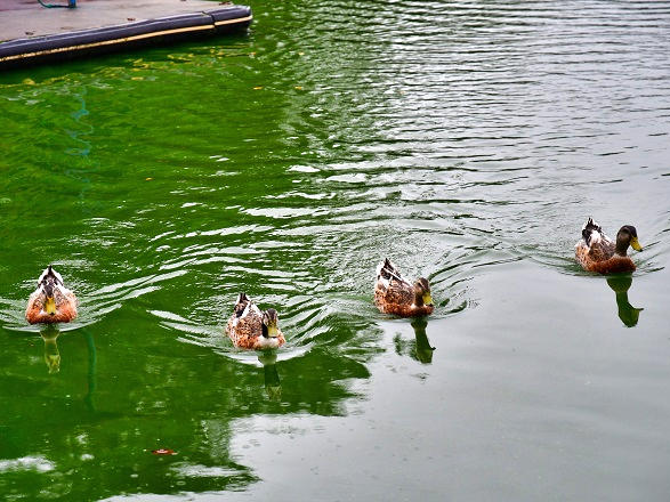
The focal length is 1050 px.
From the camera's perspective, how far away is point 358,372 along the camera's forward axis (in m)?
8.28

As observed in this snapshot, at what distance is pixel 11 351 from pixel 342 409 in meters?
2.92

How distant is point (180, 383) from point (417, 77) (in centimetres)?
965

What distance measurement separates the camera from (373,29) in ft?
67.0

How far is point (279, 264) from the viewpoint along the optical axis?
1016 cm

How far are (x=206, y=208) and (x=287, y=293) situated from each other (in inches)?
98.5

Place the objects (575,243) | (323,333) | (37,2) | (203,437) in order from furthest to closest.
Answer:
(37,2), (575,243), (323,333), (203,437)

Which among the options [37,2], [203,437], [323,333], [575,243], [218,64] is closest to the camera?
[203,437]

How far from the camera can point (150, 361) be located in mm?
8532

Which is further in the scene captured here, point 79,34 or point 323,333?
point 79,34

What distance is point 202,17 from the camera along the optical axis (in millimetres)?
19876

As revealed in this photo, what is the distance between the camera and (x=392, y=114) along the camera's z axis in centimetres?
1493

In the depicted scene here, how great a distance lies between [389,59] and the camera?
1784cm

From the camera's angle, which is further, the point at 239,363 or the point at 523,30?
the point at 523,30

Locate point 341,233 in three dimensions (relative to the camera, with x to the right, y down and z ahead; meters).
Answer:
(0.07, -0.18, 10.84)

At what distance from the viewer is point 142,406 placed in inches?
312

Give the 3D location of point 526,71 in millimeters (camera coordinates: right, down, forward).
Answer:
(3051, -2860, 16748)

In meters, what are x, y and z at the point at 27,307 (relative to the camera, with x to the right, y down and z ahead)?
(-2.66, 0.49, 9.12)

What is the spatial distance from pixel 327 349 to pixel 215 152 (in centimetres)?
554

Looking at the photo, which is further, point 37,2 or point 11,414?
point 37,2

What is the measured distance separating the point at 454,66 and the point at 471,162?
466cm

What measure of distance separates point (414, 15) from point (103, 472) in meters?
16.3

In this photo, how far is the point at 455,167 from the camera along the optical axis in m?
12.8
